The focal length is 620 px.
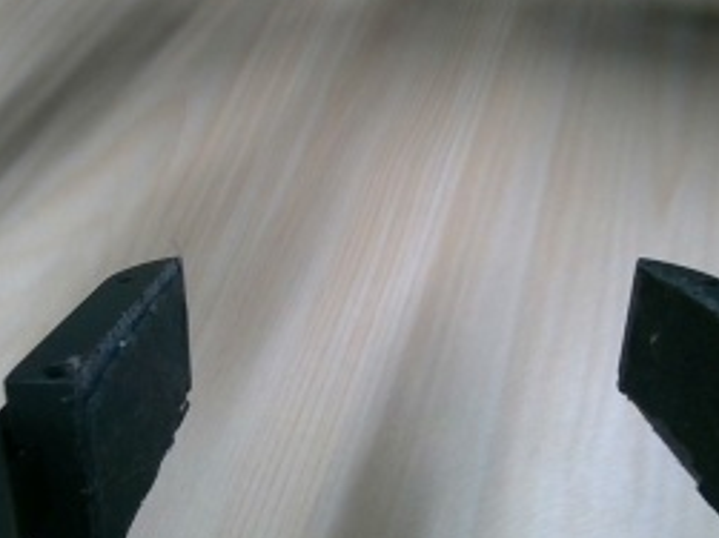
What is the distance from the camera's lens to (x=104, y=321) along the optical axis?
0.246ft

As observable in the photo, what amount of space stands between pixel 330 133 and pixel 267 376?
9.1 cm

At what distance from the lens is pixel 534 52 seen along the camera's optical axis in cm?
24.5

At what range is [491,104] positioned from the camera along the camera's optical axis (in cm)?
22.9

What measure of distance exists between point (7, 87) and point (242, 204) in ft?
0.332

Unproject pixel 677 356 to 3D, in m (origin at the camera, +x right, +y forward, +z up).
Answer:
(0.044, 0.087, -0.012)

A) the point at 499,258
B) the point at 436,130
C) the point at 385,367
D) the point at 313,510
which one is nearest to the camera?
the point at 313,510

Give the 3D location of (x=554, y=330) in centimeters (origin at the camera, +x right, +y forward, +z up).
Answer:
(5.7, 18.3, -1.8)

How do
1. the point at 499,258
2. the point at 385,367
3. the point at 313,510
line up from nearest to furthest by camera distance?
the point at 313,510 < the point at 385,367 < the point at 499,258

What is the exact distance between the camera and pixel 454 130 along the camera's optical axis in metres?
0.221

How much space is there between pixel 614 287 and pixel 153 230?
0.143 metres

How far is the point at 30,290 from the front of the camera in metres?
0.178

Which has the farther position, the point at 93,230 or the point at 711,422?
the point at 93,230

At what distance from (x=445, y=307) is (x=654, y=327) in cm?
9.4

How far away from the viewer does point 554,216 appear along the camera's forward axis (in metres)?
0.204

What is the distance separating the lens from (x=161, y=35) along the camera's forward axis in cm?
23.7

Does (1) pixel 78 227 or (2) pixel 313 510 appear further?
(1) pixel 78 227

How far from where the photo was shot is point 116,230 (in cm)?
19.0

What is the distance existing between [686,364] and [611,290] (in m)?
0.111

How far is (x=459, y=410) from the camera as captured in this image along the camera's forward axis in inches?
6.62

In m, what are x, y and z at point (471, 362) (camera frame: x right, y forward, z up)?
(0.031, 0.176, -0.026)

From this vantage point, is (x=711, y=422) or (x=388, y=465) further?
(x=388, y=465)

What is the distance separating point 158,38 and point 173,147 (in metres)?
0.057
